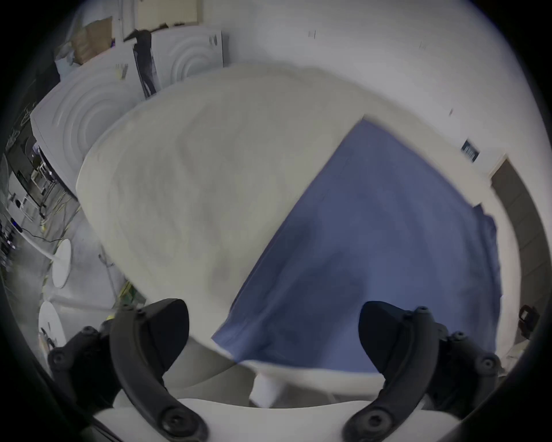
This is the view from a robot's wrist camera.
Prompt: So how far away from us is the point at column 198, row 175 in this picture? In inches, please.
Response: approx. 7.8 inches

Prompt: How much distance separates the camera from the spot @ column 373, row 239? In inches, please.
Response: approx. 6.8 inches

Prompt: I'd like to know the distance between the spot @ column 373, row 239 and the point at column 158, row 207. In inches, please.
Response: approx. 10.6 inches

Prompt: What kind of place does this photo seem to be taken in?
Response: It looks like a cluttered workshop or lab with a large pale work surface in the middle.

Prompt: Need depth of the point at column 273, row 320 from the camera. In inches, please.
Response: approx. 5.3 inches

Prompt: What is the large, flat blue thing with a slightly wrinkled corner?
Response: A piece of cloth

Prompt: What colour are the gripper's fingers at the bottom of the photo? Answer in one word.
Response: Black

